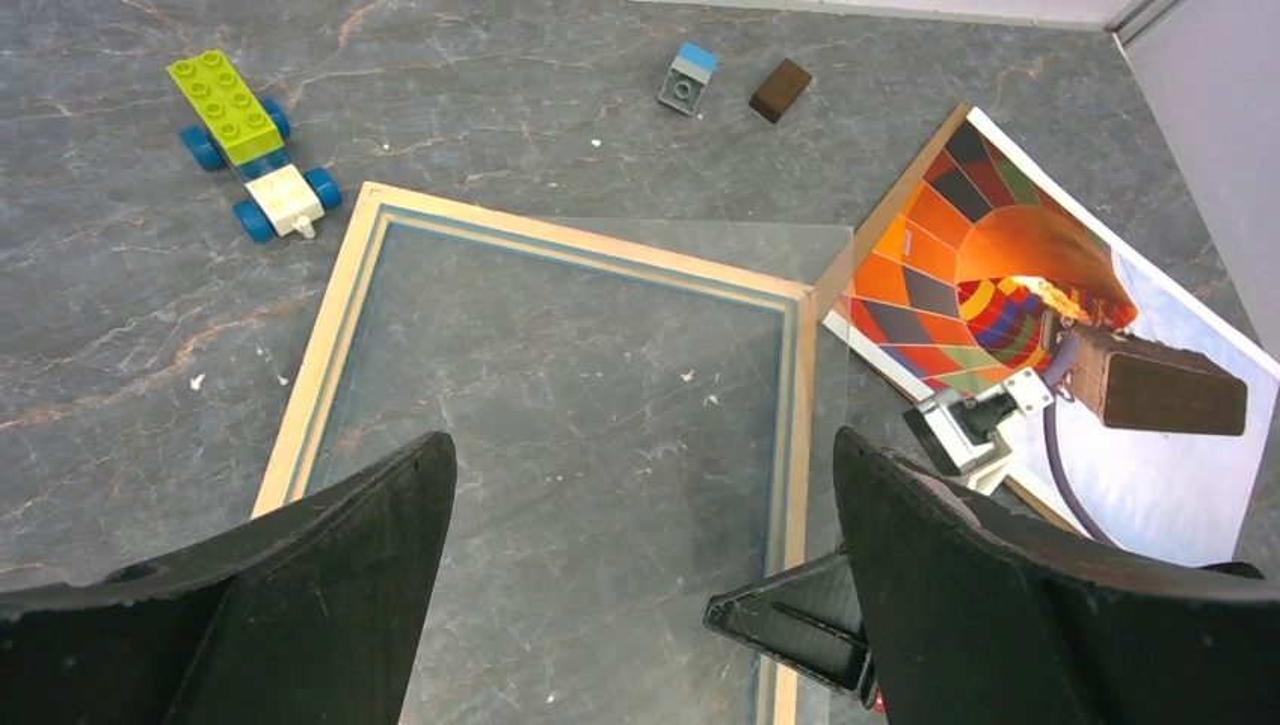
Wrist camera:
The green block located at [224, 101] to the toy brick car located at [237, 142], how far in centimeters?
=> 2.8
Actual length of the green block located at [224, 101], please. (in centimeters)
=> 6.7
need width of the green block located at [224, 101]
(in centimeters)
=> 3.2
